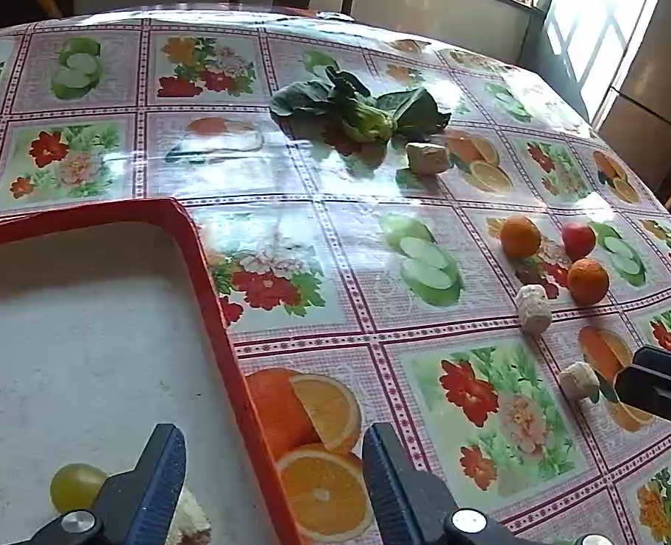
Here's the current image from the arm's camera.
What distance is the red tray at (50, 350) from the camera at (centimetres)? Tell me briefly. 19.2 cm or so.
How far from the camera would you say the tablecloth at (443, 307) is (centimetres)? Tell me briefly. It's about 28.5 cm away.
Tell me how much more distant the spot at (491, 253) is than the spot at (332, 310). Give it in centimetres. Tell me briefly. 8.3 cm farther.
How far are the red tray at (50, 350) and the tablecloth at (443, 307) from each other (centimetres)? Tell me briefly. approx 23.1 cm
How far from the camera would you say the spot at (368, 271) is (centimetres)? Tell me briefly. 29.0 cm or so.
